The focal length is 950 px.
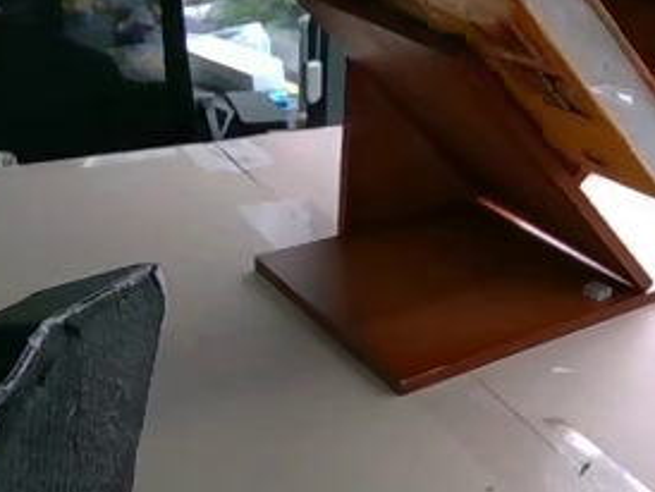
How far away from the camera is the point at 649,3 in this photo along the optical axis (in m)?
0.463

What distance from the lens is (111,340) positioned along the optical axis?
0.299 ft

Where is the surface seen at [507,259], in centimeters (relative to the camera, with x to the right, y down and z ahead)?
(11.5, 0.8, 59.2)

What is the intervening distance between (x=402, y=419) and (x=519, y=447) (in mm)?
57

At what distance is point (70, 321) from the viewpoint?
8.2cm

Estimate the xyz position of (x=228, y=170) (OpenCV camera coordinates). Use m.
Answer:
(-0.078, -0.061, 0.763)

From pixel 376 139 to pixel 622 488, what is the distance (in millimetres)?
272

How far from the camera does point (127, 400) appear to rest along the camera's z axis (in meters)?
0.095

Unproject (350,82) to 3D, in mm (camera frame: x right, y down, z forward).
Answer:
(14, -99, 566)

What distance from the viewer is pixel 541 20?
0.363 m

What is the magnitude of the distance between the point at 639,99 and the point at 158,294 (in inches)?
13.67

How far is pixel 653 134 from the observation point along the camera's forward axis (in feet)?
1.378

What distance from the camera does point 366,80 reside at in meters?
0.569

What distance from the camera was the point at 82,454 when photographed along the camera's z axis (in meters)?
0.083

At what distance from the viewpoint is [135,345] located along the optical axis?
0.319ft

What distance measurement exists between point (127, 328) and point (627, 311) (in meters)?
0.496

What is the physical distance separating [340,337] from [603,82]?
0.662 feet

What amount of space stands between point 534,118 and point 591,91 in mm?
75
